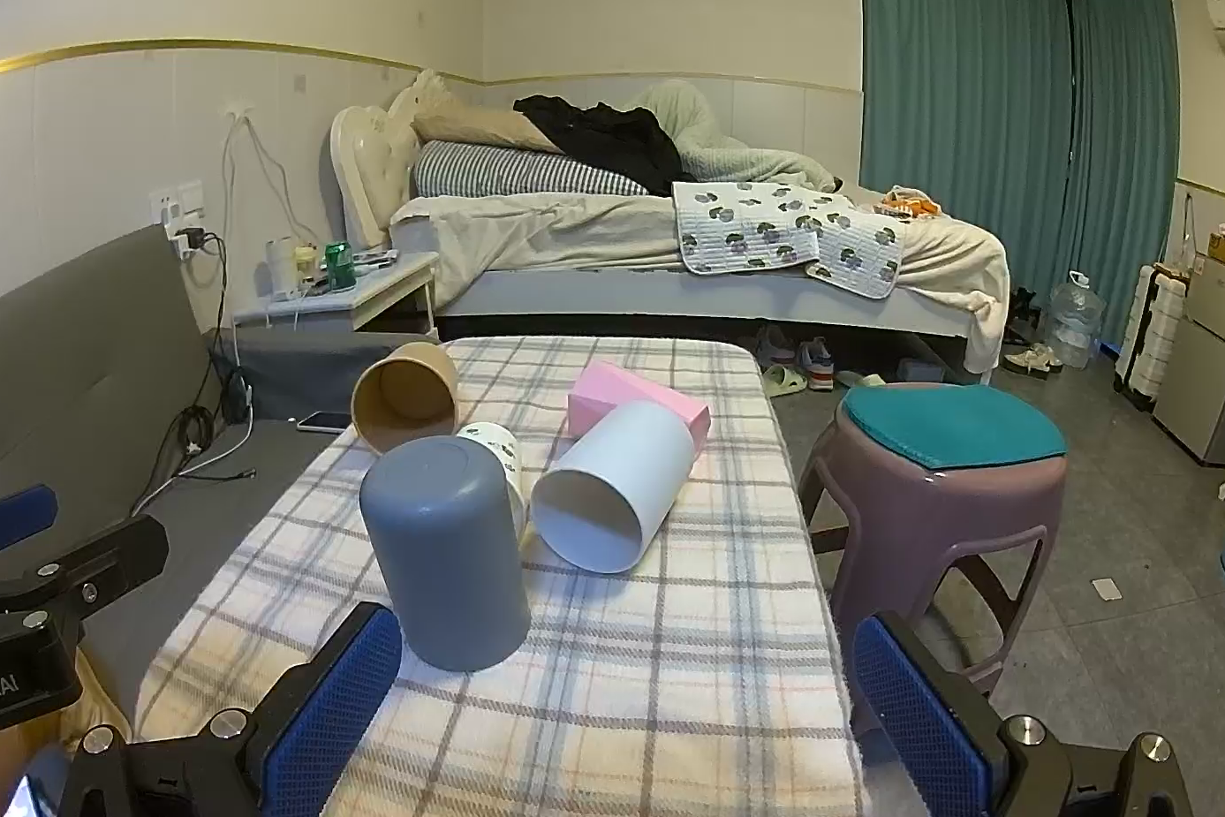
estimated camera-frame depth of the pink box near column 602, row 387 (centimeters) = 40.6
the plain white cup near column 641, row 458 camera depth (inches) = 12.2
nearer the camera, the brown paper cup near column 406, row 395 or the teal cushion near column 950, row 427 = brown paper cup
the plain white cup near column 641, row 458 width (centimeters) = 6.7
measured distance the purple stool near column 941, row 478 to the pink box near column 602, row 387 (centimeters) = 35.2
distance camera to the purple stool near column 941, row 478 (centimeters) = 48.6
